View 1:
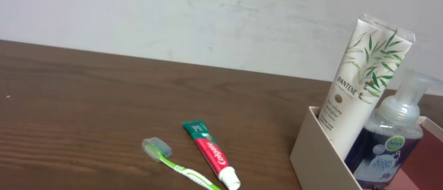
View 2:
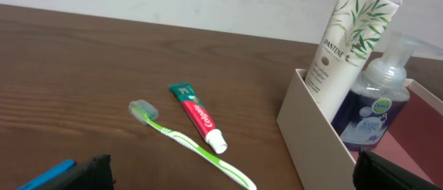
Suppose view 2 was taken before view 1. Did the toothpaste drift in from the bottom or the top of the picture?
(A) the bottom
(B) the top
B
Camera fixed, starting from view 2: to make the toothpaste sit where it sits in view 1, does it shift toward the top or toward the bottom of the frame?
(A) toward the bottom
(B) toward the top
A
